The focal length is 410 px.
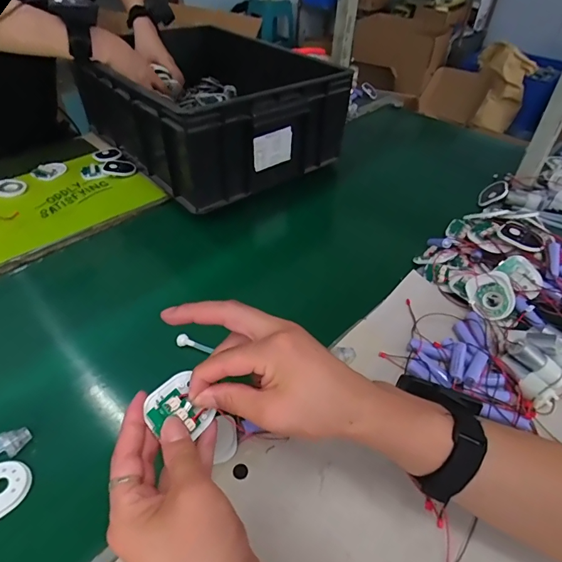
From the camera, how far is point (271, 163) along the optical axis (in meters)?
0.73

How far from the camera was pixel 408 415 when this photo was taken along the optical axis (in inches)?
11.89

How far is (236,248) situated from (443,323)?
43.3 cm

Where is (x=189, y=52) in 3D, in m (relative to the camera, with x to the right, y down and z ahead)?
(-0.223, -0.559, 1.008)

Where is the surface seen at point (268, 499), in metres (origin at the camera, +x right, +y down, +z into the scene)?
(-0.011, 0.194, 0.365)

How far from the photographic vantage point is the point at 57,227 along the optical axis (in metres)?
0.67

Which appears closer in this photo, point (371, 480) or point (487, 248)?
point (371, 480)

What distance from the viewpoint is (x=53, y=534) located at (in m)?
0.41

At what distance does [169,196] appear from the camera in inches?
28.22

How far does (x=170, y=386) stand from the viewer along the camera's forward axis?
0.32 metres

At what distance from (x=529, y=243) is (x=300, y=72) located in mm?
563

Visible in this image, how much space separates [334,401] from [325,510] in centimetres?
13.6

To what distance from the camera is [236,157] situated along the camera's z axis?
2.195 ft

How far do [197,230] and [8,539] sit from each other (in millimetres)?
508

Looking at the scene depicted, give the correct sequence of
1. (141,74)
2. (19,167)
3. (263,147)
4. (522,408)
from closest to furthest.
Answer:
1. (522,408)
2. (263,147)
3. (141,74)
4. (19,167)

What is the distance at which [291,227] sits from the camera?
34.88 inches

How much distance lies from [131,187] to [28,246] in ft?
0.68

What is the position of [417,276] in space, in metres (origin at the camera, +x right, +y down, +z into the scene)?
(0.188, -0.006, 0.569)

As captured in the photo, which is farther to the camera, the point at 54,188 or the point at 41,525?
the point at 54,188

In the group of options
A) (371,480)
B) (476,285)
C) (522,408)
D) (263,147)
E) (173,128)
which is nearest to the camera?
(371,480)

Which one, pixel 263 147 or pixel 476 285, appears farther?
pixel 263 147

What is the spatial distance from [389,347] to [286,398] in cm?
24.0

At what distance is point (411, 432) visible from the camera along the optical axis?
0.30 m
